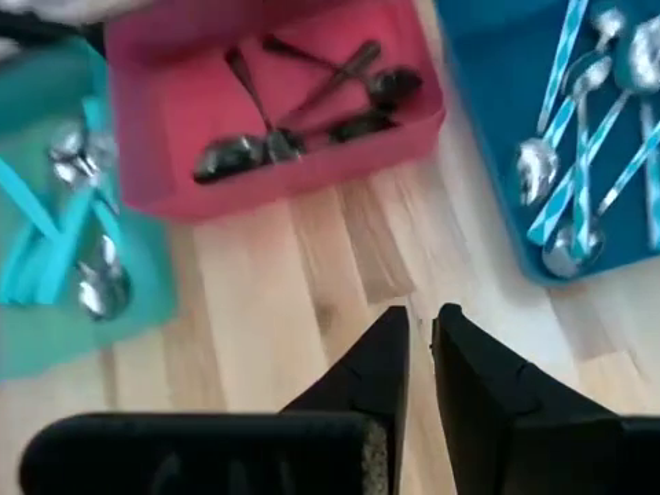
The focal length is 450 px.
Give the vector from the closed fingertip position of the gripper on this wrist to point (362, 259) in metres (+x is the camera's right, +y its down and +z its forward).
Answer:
(0.005, -0.010, 0.253)

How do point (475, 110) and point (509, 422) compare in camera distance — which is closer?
point (509, 422)

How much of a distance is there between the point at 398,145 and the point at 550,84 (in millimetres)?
138

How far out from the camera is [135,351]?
0.392 metres

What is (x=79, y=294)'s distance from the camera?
1.360ft

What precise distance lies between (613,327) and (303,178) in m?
0.256

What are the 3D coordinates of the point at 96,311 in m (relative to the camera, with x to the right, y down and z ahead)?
(-0.196, 0.054, 0.399)

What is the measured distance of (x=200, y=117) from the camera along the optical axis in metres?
0.434

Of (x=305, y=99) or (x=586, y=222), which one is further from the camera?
(x=305, y=99)

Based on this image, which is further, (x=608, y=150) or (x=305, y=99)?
(x=305, y=99)

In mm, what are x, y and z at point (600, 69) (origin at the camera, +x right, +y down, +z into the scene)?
(211, -139, 327)

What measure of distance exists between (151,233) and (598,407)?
405 mm

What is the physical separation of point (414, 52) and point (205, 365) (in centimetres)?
31.7

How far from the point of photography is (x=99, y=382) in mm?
393

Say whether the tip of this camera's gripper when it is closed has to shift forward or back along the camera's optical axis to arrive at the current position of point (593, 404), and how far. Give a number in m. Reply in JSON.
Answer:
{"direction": "back", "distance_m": 0.048}

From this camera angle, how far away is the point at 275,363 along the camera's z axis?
35.7 centimetres

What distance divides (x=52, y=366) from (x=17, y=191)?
0.533 feet

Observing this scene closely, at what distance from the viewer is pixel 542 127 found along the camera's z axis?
339mm

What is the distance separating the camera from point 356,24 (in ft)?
1.361

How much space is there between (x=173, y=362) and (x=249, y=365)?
66mm

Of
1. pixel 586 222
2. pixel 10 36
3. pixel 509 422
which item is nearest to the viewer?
pixel 509 422

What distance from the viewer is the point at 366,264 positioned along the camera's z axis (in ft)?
1.174

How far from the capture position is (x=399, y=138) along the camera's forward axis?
32.6cm

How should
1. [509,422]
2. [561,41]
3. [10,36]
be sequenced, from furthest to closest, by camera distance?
[10,36] > [561,41] > [509,422]

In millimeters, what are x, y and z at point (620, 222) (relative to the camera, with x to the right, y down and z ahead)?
(214, -19, 307)

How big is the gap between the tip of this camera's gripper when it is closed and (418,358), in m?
0.235

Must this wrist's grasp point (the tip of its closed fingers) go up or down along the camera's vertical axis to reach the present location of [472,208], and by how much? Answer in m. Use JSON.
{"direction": "up", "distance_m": 0.050}
